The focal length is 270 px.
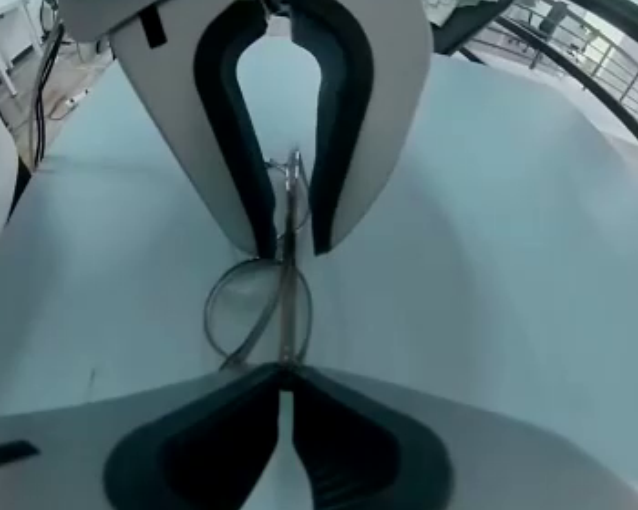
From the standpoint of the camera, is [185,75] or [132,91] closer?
[185,75]

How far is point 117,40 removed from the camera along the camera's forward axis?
67mm

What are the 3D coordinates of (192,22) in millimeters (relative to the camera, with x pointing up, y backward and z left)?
(78, -68, 42)

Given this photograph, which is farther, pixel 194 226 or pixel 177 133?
pixel 194 226

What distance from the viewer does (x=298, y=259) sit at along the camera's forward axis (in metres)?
0.16

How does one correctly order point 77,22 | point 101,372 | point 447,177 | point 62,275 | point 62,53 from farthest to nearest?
point 62,53 → point 447,177 → point 62,275 → point 101,372 → point 77,22

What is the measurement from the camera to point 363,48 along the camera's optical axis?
84mm

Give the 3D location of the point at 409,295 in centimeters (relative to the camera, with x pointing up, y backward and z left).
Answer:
(-2.5, -16.1, -5.4)

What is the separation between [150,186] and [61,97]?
219.3cm

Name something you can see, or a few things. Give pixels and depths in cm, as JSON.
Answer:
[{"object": "lens", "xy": [254, 308], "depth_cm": 14.6}]

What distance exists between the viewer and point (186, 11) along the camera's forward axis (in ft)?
0.22

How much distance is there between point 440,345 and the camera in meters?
0.15

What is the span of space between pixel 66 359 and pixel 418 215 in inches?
9.49

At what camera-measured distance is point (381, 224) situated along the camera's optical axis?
185 mm

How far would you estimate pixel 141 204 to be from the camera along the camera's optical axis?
16.9cm

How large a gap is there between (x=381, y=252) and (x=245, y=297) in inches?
3.49

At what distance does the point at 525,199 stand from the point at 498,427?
0.644ft

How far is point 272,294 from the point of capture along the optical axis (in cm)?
15.1
